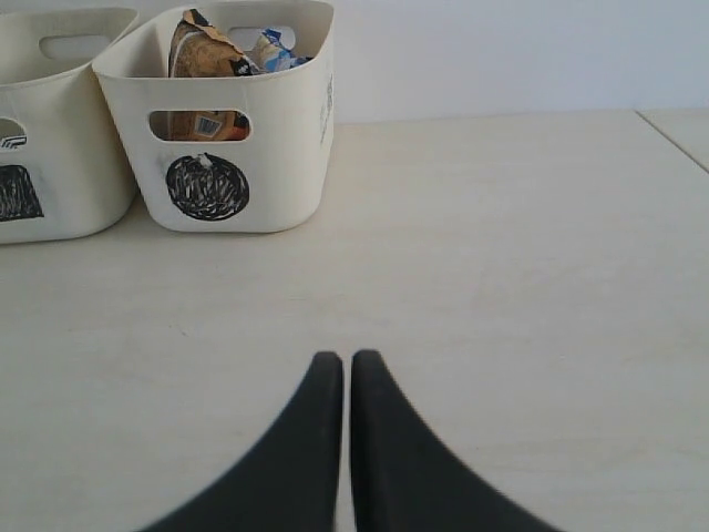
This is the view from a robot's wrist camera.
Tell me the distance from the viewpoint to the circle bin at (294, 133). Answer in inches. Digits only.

16.9

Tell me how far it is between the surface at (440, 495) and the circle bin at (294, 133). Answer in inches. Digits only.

15.2

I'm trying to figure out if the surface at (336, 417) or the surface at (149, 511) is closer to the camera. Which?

surface at (336, 417)

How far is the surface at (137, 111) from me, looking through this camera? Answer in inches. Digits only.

16.1

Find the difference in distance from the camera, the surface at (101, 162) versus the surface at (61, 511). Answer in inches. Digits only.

7.8

